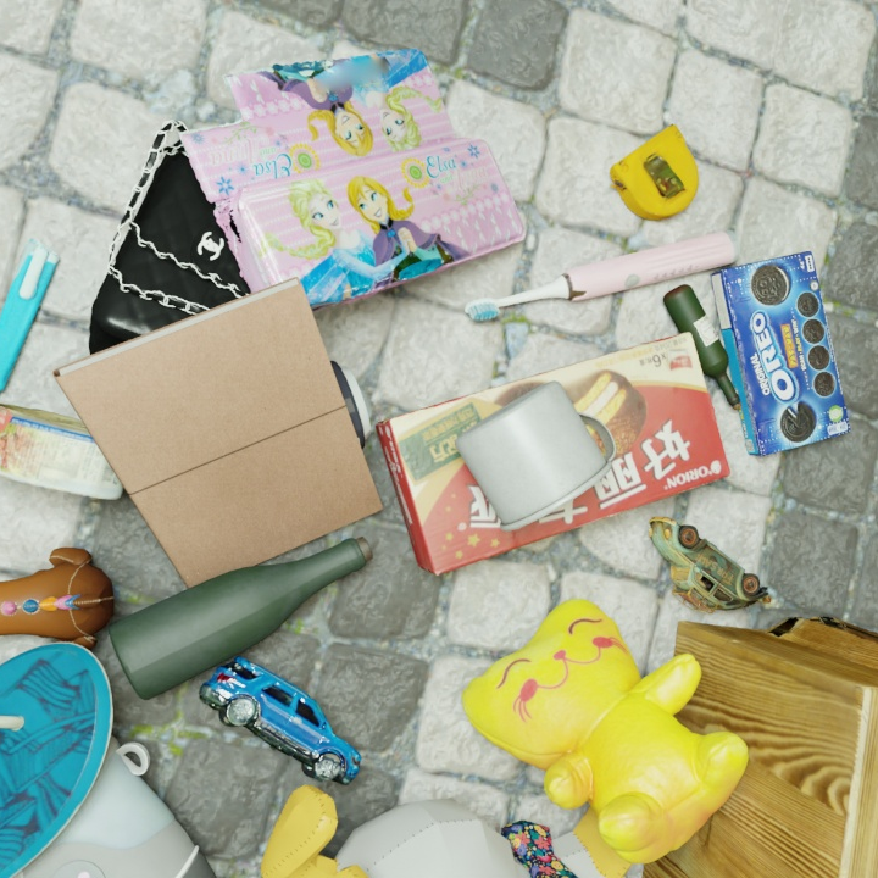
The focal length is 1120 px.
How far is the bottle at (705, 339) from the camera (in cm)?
86.7
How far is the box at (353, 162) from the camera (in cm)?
73.2
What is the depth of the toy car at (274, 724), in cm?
75.4
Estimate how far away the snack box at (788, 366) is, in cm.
88.5
